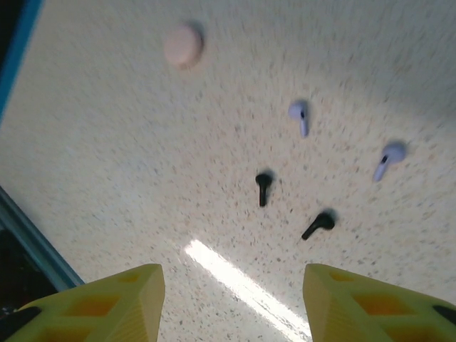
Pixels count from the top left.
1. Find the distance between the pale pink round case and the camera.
Roughly 12.3 in.
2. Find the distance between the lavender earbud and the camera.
Roughly 9.9 in.
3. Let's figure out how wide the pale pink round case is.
I'd say 1.9 in.
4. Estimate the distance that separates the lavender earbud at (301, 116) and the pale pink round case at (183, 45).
Close to 6.3 in.
